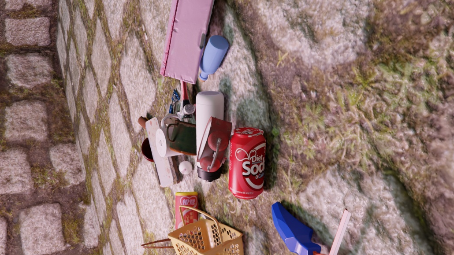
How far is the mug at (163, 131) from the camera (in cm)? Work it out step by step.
Endpoints: (166, 114), (172, 156)
Real span ≈ 12.3 cm
Span in the image = √((172 - 166)² + (156 - 114)²) = 42 px
Focal length ≈ 400 px
Depth = focal length × real span / span in the image = 400 × 12.3 / 42 = 117.1 cm
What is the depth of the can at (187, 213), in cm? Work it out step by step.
Endpoints: (178, 192), (178, 228)
Real span ≈ 10.7 cm
Span in the image = 228 - 192 = 36 px
Depth = focal length × real span / span in the image = 400 × 10.7 / 36 = 118.9 cm
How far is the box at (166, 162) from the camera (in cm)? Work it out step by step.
Endpoints: (154, 117), (172, 184)
Real span ≈ 22.0 cm
Span in the image = √((172 - 154)² + (184 - 117)²) = 69 px
Depth = focal length × real span / span in the image = 400 × 22.0 / 69 = 127.5 cm
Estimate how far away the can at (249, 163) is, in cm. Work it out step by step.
Endpoints: (248, 127), (244, 199)
Real span ≈ 15.4 cm
Span in the image = √((248 - 244)² + (199 - 127)²) = 72 px
Depth = focal length × real span / span in the image = 400 × 15.4 / 72 = 85.6 cm
